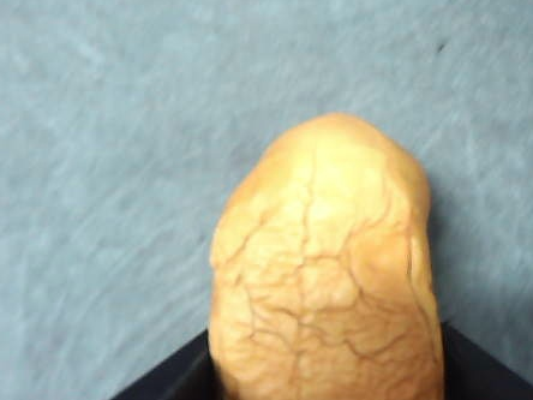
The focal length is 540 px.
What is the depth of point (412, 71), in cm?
15.7
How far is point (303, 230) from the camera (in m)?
0.100
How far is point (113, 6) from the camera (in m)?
0.155
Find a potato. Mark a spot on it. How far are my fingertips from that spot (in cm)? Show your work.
Where the fingertips would meet: at (330, 344), depth ~ 12.3 cm
Potato: at (323, 326), depth ~ 9.8 cm
Ahead = object depth - fingertip depth = 9.8 - 12.3 = -2.5 cm
Right of the fingertips ~ -0.2 cm
Down from the fingertips ~ -0.9 cm
Distance = sqrt(ahead**2 + right**2 + down**2) = sqrt((-2.5)**2 + (-0.2)**2 + (-0.9)**2) = 2.7 cm
